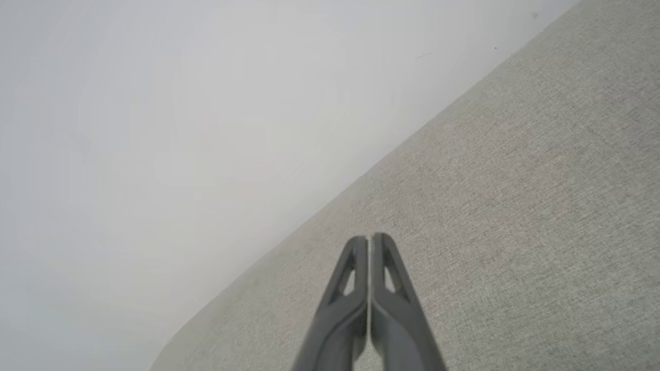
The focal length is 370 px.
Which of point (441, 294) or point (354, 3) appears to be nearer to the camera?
point (441, 294)

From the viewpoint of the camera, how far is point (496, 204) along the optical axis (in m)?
0.24

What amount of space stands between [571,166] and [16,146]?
2.078 feet

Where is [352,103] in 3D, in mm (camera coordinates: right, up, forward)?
(31, 110, 495)

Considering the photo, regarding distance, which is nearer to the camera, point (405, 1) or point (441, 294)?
point (441, 294)

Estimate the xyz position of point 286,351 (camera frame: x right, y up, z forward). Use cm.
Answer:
(-3.7, -14.4, 32.7)

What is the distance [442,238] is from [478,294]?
5.6 cm

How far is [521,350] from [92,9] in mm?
527

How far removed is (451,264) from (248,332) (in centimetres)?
26.5

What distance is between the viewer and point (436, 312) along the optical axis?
22.4cm

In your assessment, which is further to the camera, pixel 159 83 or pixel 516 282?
pixel 159 83

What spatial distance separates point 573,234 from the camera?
0.18 metres

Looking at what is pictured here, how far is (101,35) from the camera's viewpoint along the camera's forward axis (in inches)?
17.56

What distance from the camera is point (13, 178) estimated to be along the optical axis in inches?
21.05

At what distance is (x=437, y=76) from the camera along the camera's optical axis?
48.2cm

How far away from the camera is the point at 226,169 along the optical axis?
541 mm

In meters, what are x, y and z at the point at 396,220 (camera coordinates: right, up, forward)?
(0.057, -0.030, 0.316)

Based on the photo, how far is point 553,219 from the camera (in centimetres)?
19.8

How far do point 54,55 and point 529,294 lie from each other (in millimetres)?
552

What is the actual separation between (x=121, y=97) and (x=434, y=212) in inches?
16.33

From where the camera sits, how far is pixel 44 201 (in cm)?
55.5
